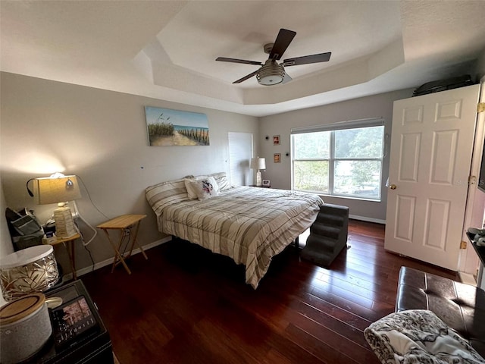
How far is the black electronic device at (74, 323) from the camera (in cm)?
74.0
